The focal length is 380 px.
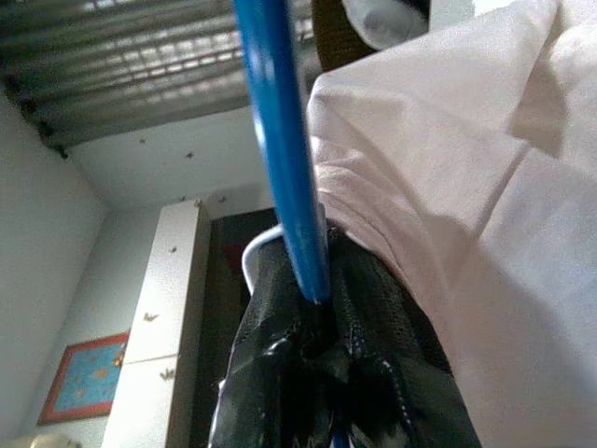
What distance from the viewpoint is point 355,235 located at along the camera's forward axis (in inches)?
3.08

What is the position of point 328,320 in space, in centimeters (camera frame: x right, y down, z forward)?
(0.5, 1.8, 6.6)

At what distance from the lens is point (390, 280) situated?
6.9 cm

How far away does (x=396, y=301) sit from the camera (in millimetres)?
65

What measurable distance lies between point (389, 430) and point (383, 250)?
3.4cm

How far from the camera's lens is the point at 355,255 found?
0.233 ft

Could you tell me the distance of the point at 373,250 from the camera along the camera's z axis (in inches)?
2.94

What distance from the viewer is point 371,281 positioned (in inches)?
2.63

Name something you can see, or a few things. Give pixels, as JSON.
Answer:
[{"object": "blue hanger", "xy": [281, 140]}]

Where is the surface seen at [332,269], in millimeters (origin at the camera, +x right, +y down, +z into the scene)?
(6, 9, 68)

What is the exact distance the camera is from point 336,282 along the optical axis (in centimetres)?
6.7

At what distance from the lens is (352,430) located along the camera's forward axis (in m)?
0.063
